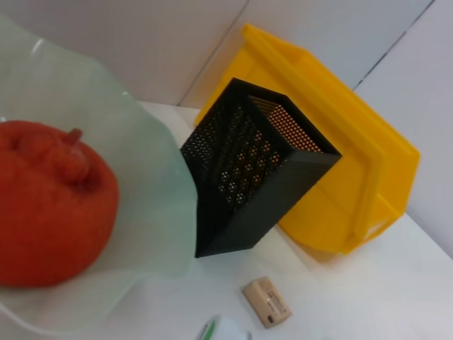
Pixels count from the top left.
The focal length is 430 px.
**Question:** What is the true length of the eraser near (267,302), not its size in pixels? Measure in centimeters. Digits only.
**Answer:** 3.4

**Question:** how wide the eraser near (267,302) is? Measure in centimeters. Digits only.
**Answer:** 2.3

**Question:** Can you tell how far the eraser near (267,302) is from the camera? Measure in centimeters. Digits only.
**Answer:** 29.8

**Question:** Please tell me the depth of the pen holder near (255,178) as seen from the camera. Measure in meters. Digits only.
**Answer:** 0.278

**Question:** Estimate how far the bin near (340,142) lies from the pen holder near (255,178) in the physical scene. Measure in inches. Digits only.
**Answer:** 4.8

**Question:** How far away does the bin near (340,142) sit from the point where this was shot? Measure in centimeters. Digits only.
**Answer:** 36.6

